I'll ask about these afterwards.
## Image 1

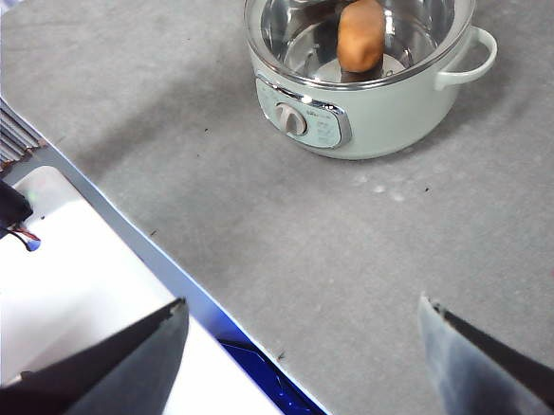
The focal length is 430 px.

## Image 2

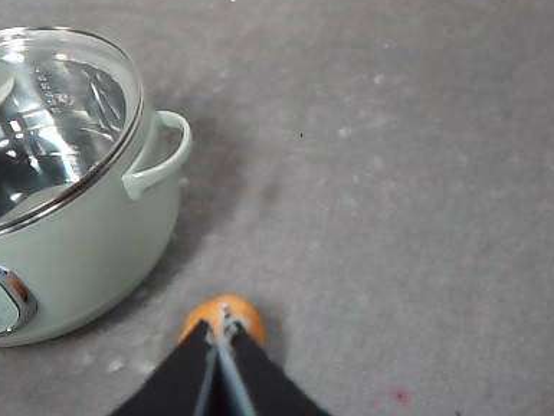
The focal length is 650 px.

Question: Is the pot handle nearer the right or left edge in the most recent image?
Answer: left

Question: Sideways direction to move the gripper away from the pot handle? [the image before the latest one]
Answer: left

